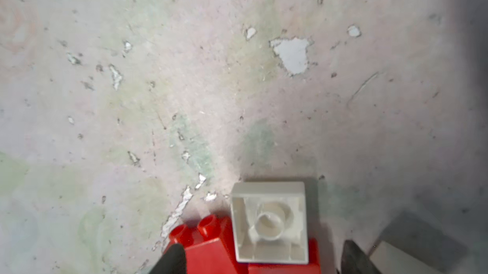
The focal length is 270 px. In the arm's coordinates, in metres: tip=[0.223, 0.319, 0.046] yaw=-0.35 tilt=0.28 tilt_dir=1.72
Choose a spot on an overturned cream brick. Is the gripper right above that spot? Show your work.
Overturned cream brick: at (269, 223)
Going straight down, the gripper lands at: (262, 216)
Offset right in the picture: about 0.003 m
Offset up in the picture: about -0.004 m
Picture right, in the arm's axes = (cos(yaw), sin(yaw)) = (cos(-0.35), sin(-0.35)) = (0.939, -0.343)
Picture up, in the arm's axes = (-sin(yaw), cos(yaw)) = (0.343, 0.939)
Move = offset right * picture right + offset up * picture up = 0.003 * (0.939, -0.343) + (-0.004) * (0.343, 0.939) = (0.001, -0.005) m
Goal = tip + move = (0.223, 0.319) + (0.001, -0.005) = (0.224, 0.314) m
Distance to move = sqrt(0.001^2 + (-0.005)^2) = 0.005 m
Lined up (within 0.02 m)? 0.005 < 0.02, so yes
